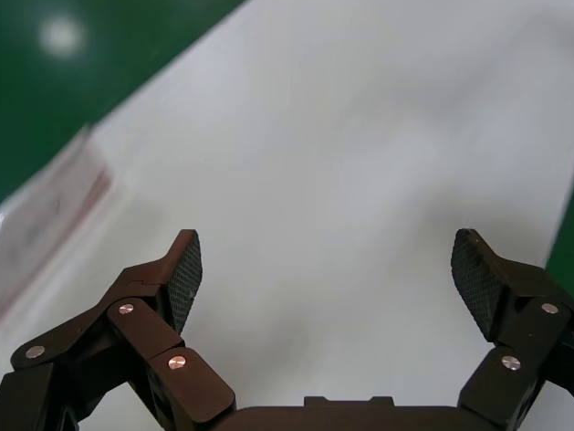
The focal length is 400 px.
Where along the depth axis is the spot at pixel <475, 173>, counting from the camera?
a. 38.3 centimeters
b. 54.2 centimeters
b
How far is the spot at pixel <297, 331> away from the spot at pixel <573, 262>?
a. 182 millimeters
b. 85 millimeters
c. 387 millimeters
c
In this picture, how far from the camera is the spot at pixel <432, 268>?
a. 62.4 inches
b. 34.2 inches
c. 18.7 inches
c
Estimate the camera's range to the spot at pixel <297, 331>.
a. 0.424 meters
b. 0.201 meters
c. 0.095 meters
a
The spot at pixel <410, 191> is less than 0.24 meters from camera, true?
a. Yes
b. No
b
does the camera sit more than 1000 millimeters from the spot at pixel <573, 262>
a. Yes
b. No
b
